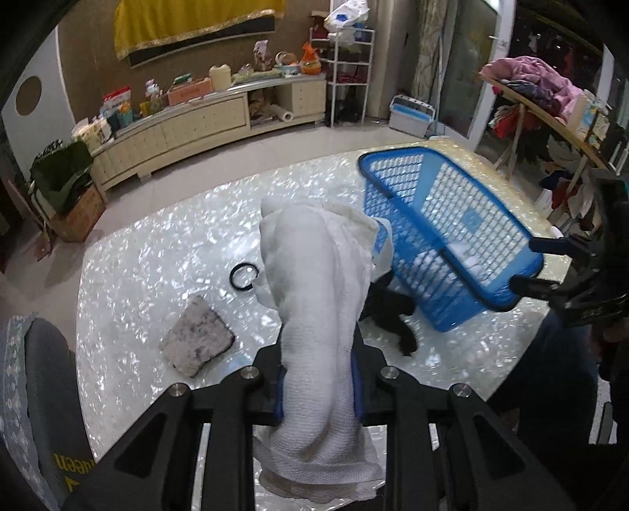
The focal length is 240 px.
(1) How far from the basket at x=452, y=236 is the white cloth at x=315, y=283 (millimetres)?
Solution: roughly 370 millimetres
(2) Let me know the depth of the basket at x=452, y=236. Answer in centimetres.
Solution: roughly 36.9 centimetres
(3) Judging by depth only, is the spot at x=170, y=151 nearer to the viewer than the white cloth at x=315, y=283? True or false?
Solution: false
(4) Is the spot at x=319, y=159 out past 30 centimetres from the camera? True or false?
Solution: true
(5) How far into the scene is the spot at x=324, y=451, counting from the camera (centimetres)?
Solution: roughly 6.6 centimetres
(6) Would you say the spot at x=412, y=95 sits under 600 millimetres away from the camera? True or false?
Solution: false
